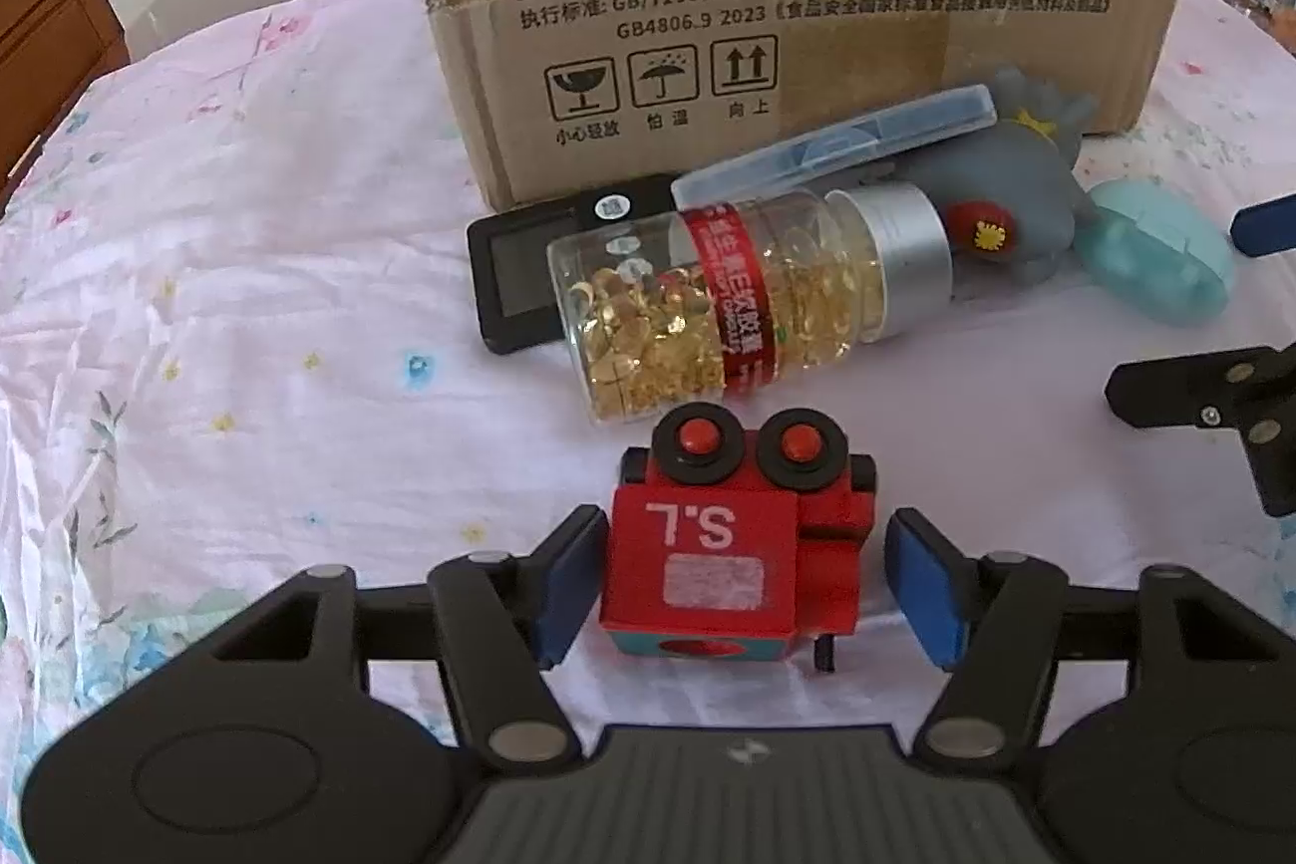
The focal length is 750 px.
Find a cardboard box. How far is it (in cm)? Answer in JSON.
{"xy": [581, 75], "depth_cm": 19.7}
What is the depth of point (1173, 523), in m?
0.162
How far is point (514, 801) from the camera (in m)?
0.050
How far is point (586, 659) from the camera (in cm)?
14.3
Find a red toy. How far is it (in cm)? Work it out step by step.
Pixel: (736, 533)
Edges: (611, 519), (861, 546)
Size in the image = sqrt((861 - 611)^2 + (546 - 519)^2) = 251 px
Real size: about 4.6 cm
Depth = focal length * real size / size in the image = 750 * 4.6 / 251 = 13.7 cm
